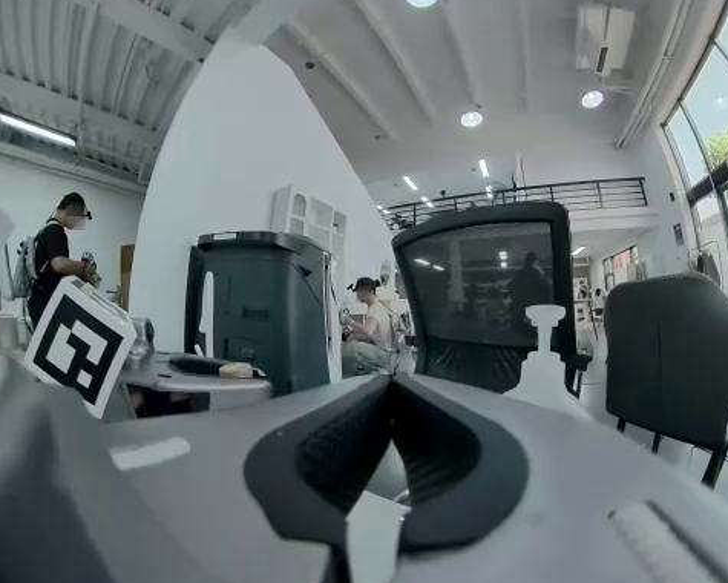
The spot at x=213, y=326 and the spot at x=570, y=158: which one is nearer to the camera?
The spot at x=213, y=326
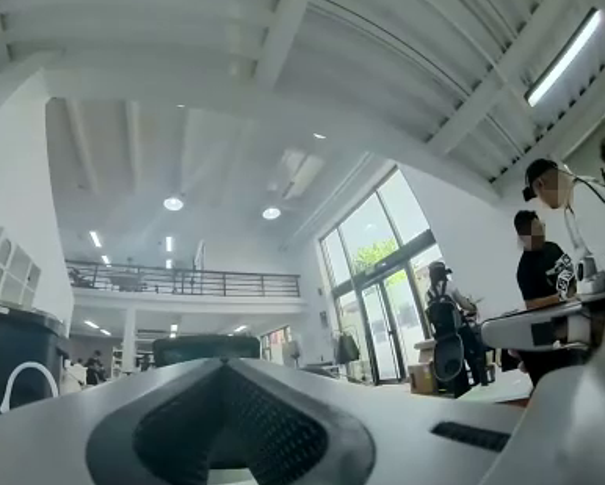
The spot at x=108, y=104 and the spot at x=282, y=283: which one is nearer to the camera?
The spot at x=108, y=104
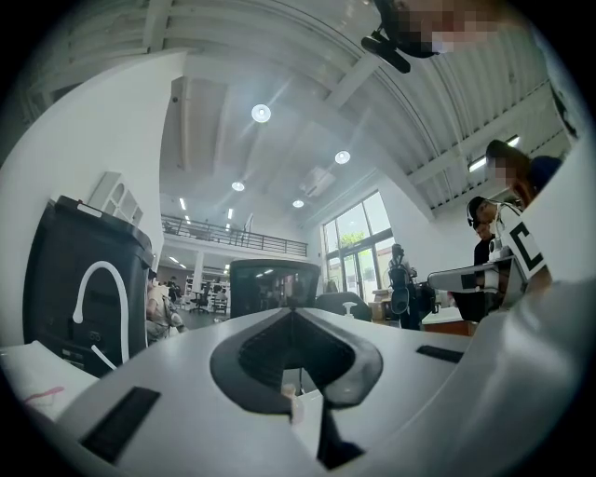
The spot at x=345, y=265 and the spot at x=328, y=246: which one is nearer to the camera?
The spot at x=345, y=265
